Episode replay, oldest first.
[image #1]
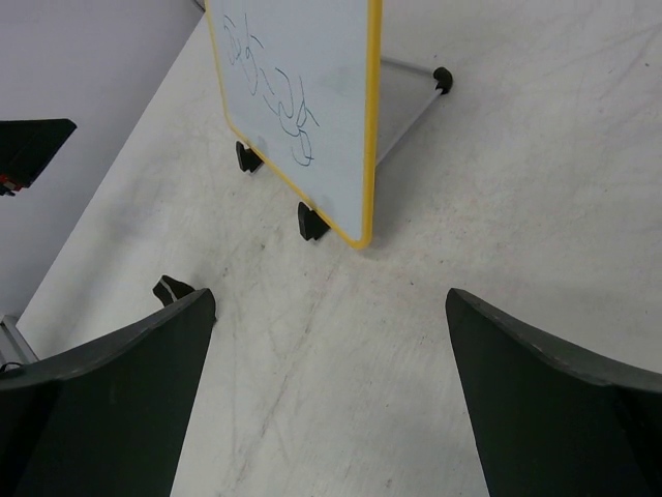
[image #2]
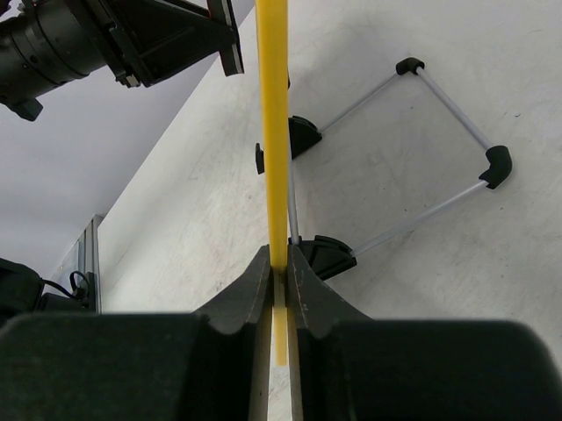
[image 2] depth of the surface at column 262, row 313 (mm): 86
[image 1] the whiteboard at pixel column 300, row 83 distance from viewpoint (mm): 278
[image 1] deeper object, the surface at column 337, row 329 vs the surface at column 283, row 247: surface at column 283, row 247
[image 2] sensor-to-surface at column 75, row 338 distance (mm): 32
